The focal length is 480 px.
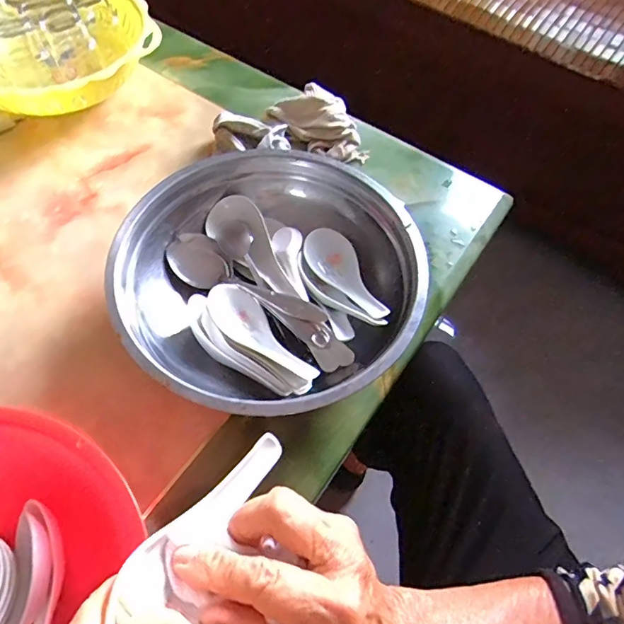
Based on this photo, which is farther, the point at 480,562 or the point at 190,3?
the point at 190,3

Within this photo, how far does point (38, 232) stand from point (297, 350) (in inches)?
11.92

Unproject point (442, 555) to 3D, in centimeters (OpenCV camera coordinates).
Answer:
(13.1, 24.4, 47.8)

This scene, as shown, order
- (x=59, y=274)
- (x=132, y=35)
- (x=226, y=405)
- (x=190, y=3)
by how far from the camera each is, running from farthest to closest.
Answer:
(x=190, y=3), (x=132, y=35), (x=59, y=274), (x=226, y=405)

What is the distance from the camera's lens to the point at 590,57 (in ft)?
2.52

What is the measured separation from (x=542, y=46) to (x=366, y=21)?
42.4cm

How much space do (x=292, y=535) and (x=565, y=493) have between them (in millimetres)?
966

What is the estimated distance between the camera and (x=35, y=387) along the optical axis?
0.40 metres

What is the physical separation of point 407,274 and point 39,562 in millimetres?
347

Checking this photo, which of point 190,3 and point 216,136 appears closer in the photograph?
point 216,136

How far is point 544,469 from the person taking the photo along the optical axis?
1.00 metres

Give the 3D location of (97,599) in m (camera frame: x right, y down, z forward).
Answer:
(-0.087, 0.116, 0.192)

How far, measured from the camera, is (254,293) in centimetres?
43.1

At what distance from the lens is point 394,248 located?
0.44 metres

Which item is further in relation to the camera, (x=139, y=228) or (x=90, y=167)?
(x=90, y=167)

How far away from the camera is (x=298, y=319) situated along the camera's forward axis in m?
0.41

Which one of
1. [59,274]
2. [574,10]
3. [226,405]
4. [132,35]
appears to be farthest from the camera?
[574,10]

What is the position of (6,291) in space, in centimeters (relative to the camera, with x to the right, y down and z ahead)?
(-29.3, -1.9, 45.5)

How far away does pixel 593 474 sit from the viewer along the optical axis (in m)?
0.95

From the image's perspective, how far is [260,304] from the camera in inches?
16.89

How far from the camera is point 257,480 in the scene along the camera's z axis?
26.5 cm

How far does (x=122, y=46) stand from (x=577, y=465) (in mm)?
1084

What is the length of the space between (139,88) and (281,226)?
293mm
